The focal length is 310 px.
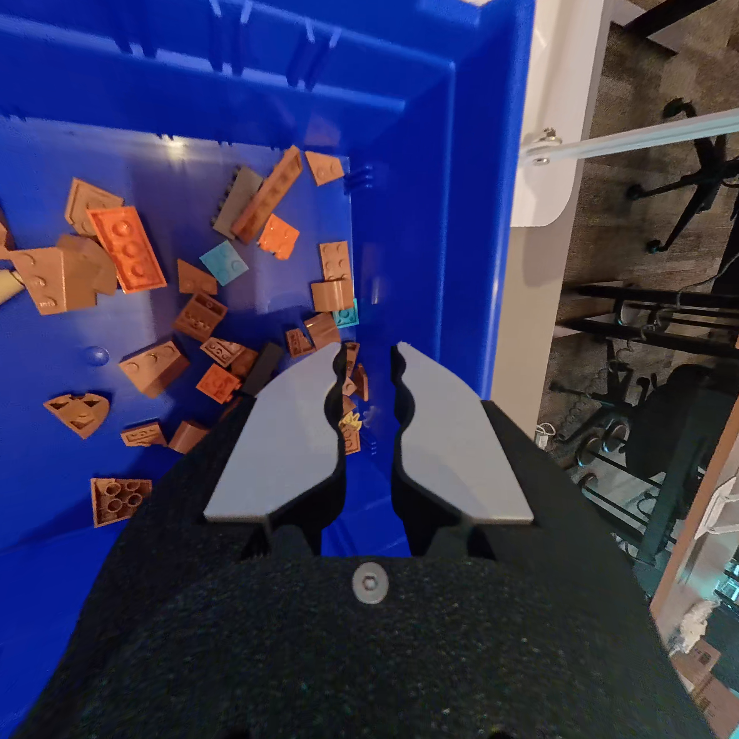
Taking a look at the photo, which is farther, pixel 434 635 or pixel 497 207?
pixel 497 207

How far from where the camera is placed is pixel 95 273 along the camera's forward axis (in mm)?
121

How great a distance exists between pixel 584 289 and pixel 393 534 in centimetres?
183.3

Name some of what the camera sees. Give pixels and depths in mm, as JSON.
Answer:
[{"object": "blue bin", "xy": [432, 239], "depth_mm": 125}]

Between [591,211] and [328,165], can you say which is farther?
[591,211]

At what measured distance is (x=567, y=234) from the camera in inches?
10.17

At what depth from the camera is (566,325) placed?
5.359 ft

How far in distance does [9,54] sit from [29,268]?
0.216 feet

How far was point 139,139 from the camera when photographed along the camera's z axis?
12.9cm

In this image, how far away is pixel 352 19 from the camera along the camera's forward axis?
81mm

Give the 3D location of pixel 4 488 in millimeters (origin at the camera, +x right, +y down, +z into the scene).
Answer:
(-169, 55, 144)

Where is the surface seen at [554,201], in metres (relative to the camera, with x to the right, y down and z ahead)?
(0.141, -0.128, 0.236)

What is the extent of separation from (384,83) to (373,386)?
0.137 meters

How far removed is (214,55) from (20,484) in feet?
0.643

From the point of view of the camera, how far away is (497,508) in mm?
65

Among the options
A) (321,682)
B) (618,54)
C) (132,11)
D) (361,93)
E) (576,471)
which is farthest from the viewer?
(576,471)

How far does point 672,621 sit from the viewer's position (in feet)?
4.522

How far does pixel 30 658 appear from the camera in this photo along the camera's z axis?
0.115 metres
